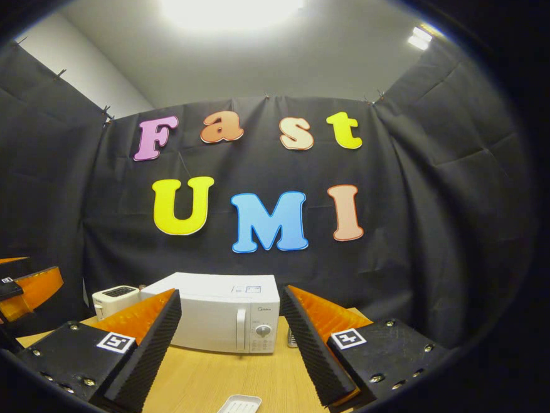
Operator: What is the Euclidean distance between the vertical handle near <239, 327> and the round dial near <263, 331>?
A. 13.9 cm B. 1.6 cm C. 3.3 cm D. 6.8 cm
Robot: D.
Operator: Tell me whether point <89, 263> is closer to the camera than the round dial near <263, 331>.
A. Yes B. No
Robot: B.
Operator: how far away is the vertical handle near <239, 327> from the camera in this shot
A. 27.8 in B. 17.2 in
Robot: B.
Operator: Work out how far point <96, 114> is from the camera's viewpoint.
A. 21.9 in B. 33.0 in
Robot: B.
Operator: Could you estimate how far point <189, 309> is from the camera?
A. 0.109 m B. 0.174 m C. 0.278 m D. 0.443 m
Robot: D.
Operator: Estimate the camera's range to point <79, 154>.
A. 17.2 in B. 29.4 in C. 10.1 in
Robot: B.
